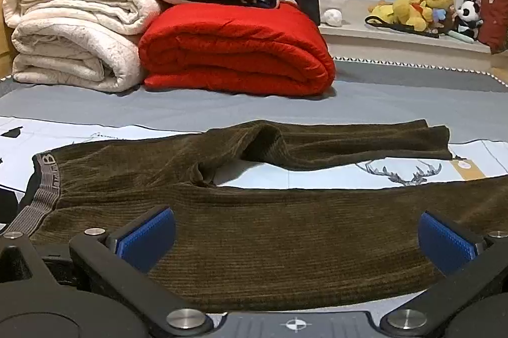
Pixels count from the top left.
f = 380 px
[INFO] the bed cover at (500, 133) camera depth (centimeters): 94.4
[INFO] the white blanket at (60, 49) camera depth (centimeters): 103.9
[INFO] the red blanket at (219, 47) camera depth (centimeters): 104.0
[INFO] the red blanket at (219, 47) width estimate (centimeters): 25.8
